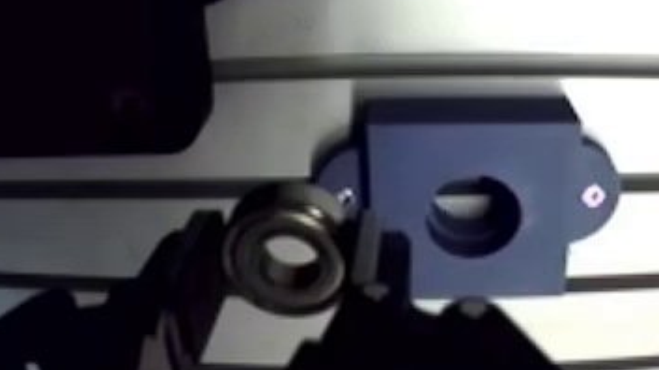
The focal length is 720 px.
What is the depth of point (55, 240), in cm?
29.4
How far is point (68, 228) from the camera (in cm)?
29.1
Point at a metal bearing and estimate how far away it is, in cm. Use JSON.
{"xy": [290, 210], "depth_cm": 16.6}
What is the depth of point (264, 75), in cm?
26.7
